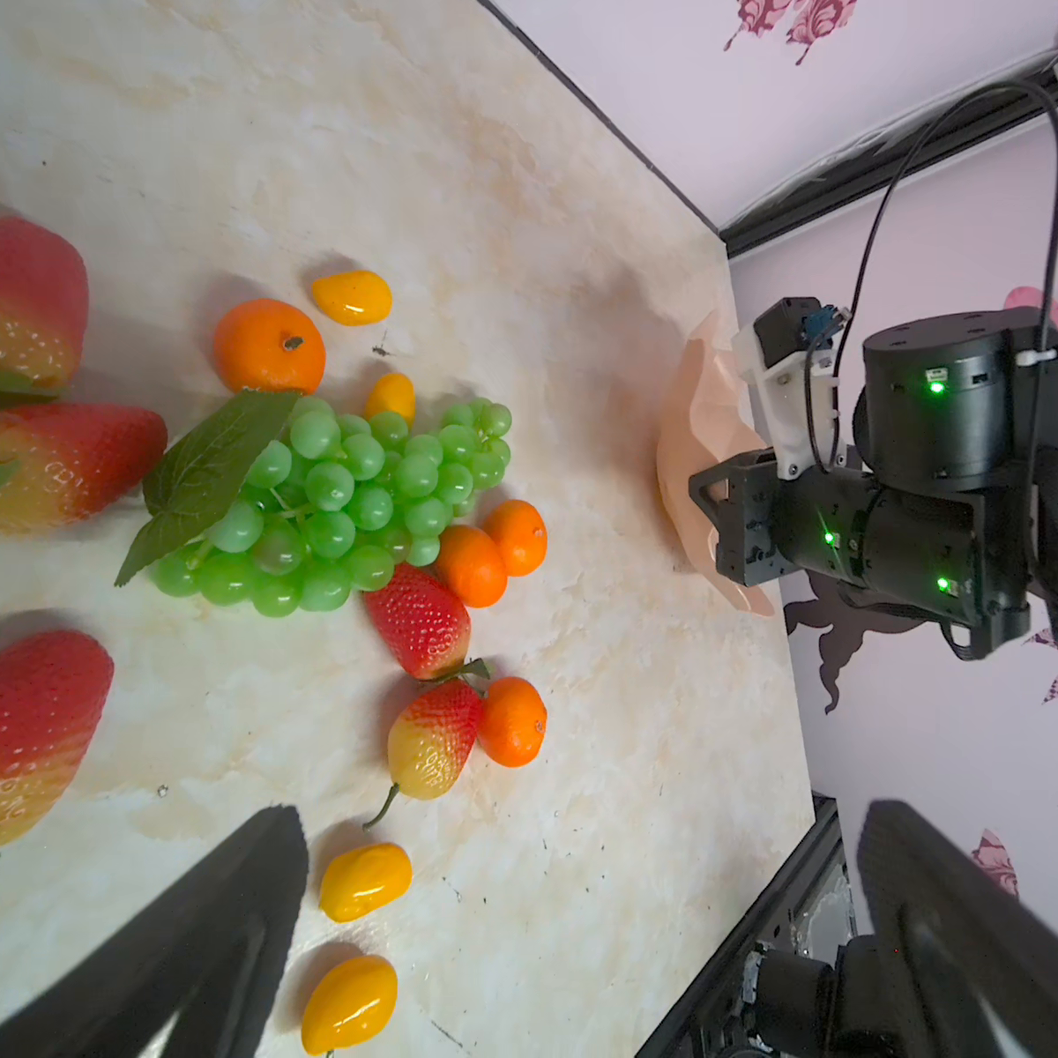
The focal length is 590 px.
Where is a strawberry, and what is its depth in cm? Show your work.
Location: (430, 740)
Opposite edges: (387, 741), (458, 775)
Size in the image = √((458 - 387)² + (775 - 741)²) = 79 px
Actual size ≈ 3.6 cm
Depth = focal length × actual size / size in the image = 590 × 3.6 / 79 = 26.9 cm
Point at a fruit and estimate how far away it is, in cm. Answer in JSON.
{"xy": [271, 354], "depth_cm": 23.8}
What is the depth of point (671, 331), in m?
0.62
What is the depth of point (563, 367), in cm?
45.1
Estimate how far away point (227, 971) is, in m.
0.08
